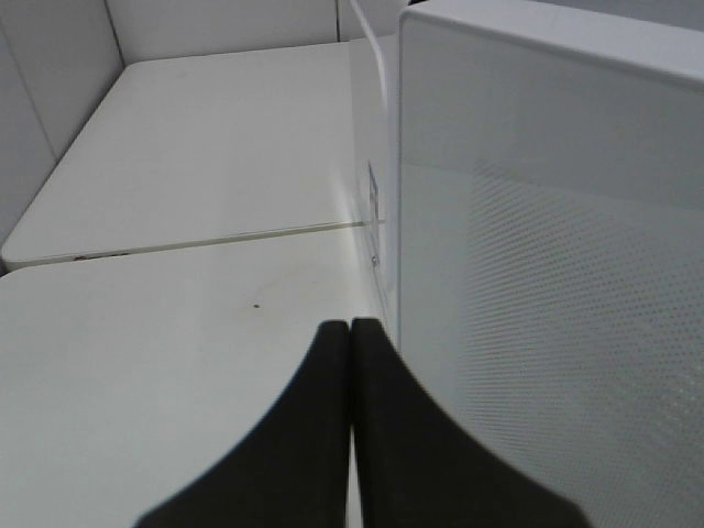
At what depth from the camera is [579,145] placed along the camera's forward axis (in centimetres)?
16.1

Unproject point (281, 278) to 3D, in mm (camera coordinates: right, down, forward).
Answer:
(-60, 34, 475)

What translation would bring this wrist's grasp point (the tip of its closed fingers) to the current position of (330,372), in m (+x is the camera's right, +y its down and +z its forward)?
(-0.003, -0.009, -0.027)

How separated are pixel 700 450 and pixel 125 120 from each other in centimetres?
79.0

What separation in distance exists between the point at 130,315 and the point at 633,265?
0.40m

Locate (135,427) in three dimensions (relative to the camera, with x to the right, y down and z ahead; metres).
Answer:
(-0.140, 0.123, 0.358)

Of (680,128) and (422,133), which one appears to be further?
(422,133)

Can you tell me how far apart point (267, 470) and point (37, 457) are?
351mm

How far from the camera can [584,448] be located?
208mm

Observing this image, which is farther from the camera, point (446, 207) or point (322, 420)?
point (446, 207)

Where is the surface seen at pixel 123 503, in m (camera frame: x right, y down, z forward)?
(-0.130, 0.152, 0.316)

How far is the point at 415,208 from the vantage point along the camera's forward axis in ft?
0.80

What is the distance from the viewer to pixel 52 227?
0.56m

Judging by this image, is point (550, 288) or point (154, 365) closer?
point (550, 288)

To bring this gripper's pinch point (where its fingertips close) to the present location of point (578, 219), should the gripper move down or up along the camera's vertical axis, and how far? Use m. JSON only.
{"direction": "up", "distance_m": 0.038}

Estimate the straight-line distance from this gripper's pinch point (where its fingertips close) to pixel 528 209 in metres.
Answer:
0.10

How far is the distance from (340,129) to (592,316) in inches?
22.66

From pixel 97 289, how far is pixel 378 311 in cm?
25.0

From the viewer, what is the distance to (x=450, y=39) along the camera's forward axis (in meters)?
0.19

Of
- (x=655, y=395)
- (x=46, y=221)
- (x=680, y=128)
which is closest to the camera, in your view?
(x=680, y=128)

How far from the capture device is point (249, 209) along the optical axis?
1.877 ft

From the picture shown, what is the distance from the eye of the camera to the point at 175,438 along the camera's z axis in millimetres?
349

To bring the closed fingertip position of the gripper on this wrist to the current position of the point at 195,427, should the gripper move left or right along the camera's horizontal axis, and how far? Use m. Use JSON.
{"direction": "left", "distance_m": 0.100}

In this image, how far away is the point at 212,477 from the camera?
0.07 meters

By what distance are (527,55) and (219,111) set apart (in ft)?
2.26

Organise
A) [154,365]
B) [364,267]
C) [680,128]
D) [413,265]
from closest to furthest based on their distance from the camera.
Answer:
1. [680,128]
2. [413,265]
3. [154,365]
4. [364,267]

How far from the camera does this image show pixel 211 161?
2.190 ft
